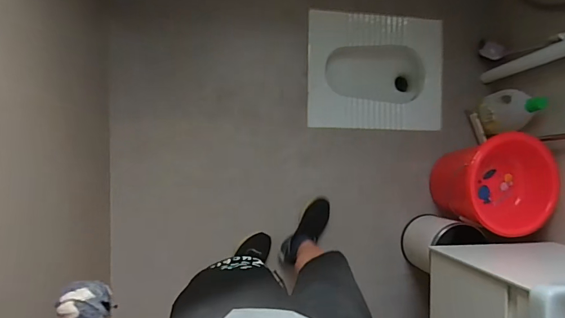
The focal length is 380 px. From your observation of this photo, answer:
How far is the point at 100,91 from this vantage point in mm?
1386

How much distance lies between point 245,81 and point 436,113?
2.574ft

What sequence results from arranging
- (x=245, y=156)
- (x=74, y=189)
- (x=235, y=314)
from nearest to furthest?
(x=235, y=314) < (x=74, y=189) < (x=245, y=156)

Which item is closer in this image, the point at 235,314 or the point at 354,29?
the point at 235,314

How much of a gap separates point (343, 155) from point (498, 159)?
57.5 centimetres

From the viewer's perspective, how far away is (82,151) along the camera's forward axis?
122.6 cm

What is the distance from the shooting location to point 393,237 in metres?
1.51

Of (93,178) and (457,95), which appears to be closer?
(93,178)

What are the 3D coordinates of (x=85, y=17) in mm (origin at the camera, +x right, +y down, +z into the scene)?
(-640, -460, 1337)

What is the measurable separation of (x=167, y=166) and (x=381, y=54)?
98.5cm

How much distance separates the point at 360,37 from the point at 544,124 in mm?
768

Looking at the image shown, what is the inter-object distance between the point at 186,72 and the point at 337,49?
0.60 meters

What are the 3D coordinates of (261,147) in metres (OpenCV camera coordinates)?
(-0.080, -0.044, 1.492)

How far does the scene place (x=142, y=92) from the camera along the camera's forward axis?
56.94 inches

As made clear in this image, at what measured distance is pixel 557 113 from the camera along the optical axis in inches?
48.38

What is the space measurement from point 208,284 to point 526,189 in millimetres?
1090

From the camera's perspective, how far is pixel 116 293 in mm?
1301

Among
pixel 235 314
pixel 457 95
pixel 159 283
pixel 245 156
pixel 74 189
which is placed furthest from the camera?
pixel 457 95

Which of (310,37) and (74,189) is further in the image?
(310,37)

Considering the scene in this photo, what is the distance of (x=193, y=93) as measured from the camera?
1.49 meters

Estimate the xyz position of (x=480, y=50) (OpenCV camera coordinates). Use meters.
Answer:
(0.817, -0.447, 1.517)

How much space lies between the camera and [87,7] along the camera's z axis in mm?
1332

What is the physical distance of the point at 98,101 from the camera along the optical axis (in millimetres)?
1381
